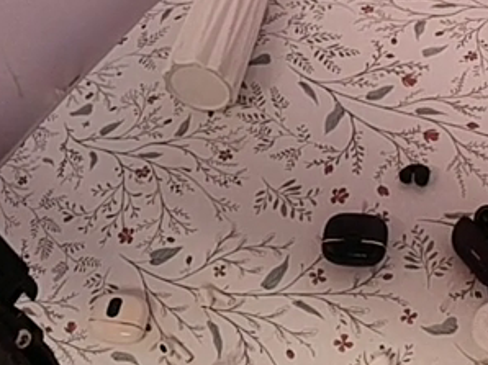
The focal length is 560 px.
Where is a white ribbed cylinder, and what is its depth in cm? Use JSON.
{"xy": [212, 49], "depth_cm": 55.0}
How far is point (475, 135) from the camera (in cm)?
46.4
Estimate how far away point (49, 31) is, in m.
0.747
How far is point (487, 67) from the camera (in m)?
0.501
